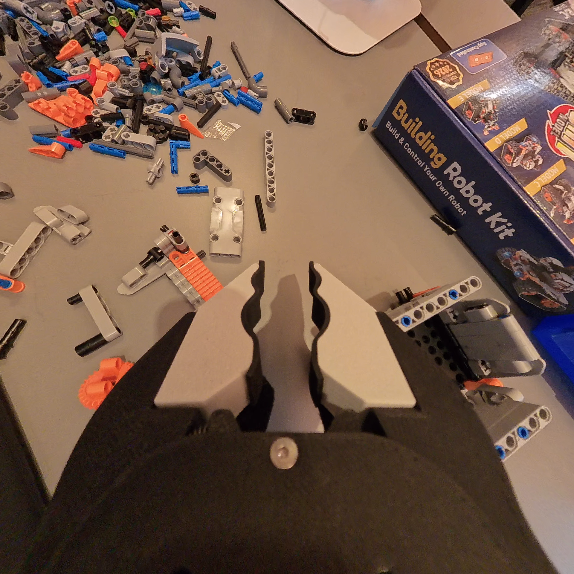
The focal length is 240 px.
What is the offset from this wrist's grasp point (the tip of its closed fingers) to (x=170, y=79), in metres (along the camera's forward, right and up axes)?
(0.057, -0.102, 0.166)

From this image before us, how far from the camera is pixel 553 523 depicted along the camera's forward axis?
0.567 feet

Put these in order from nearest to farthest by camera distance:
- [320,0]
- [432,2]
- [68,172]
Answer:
[68,172]
[320,0]
[432,2]

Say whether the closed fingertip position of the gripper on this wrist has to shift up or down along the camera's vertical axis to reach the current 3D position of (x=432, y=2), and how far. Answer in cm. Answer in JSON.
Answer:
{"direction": "up", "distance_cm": 35.7}

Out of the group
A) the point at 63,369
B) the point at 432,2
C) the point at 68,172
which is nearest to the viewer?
the point at 63,369

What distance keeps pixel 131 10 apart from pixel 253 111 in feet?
0.489

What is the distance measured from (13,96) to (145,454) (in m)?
0.284

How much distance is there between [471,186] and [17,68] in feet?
1.205

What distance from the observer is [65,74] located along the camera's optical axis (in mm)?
194

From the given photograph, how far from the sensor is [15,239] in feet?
0.535

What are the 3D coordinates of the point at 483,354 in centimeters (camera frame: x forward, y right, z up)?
(14.4, 11.8, -4.0)

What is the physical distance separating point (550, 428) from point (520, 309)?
0.312 feet

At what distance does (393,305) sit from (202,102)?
0.785 ft

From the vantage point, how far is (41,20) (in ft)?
0.673

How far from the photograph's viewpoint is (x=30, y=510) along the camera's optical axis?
0.407 ft

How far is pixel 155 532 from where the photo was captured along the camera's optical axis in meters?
0.040

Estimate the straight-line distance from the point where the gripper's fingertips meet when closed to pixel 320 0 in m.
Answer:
0.336

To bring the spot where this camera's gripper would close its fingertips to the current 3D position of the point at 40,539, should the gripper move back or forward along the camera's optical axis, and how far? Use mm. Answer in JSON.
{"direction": "back", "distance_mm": 111}

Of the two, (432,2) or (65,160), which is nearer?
(65,160)

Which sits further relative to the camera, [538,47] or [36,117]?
[538,47]

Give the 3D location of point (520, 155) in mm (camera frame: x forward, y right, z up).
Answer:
(178, 173, 98)

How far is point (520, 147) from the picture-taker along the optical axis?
18.0 centimetres

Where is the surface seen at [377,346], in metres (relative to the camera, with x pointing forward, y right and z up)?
(0.079, 0.030, -0.020)

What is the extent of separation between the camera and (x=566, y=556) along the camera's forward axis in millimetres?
168

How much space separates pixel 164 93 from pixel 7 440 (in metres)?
0.266

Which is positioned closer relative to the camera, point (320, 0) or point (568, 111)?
point (568, 111)

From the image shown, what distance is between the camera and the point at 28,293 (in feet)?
0.512
